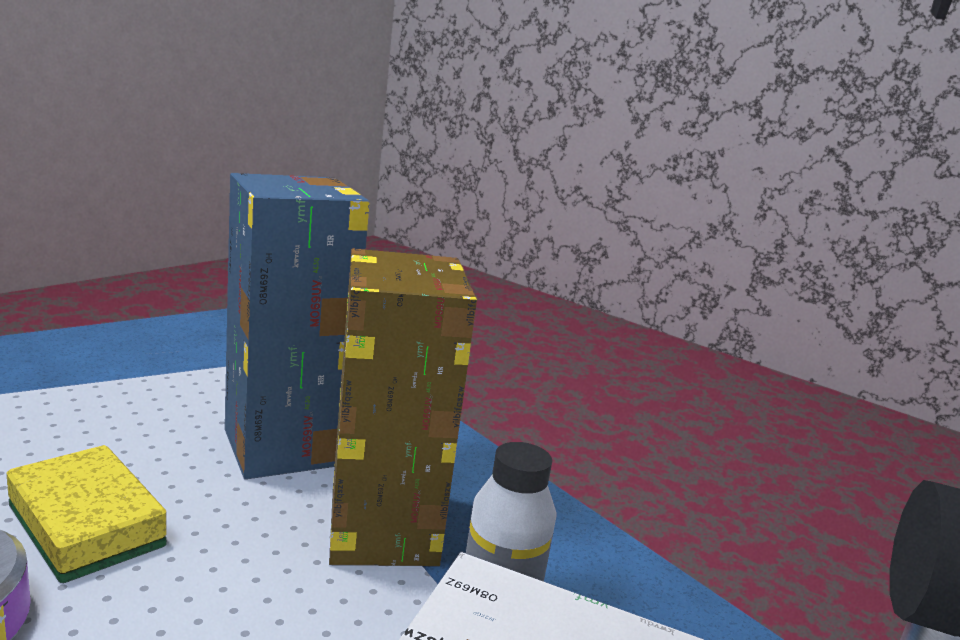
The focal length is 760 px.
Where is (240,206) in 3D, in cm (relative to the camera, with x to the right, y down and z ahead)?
(-15.5, -7.3, 49.0)

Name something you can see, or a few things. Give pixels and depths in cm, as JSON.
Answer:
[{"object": "sponge", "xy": [85, 512], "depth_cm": 42.7}]

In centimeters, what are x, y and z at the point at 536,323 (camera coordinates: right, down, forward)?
(26.3, 1.6, 353.2)

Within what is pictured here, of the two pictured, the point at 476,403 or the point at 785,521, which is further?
the point at 476,403

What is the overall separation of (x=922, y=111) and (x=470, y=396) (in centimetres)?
200.6

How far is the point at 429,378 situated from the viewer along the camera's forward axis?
0.42 meters

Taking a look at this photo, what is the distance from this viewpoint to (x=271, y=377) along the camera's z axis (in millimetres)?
504

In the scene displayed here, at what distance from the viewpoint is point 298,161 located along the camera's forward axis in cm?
402.0

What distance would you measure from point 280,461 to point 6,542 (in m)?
0.18

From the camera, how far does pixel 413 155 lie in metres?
4.36

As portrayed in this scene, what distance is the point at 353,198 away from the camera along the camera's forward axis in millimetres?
489

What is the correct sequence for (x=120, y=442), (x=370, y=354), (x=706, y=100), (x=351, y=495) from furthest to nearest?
(x=706, y=100) > (x=120, y=442) > (x=351, y=495) > (x=370, y=354)

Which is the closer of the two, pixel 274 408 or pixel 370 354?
pixel 370 354

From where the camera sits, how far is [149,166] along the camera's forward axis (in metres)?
3.36

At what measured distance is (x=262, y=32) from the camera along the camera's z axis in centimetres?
360.8

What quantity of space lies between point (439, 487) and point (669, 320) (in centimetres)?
331.5

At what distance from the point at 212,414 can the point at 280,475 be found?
4.12 inches

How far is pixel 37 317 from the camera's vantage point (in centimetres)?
284.3
